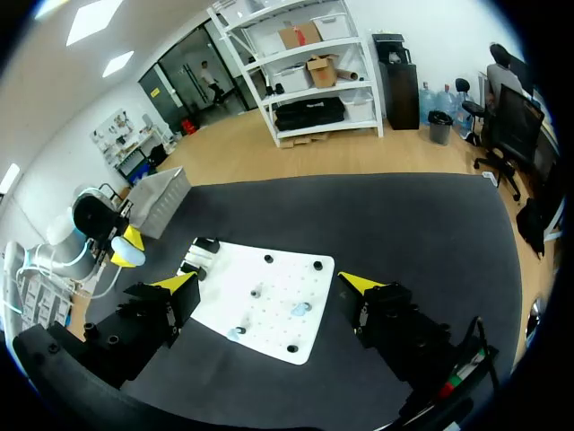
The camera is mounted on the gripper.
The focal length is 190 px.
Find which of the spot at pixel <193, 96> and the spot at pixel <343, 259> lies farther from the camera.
The spot at pixel <193, 96>
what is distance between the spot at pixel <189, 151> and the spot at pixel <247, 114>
Roughly 4.3 ft
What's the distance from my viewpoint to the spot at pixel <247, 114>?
Roughly 10.9 ft
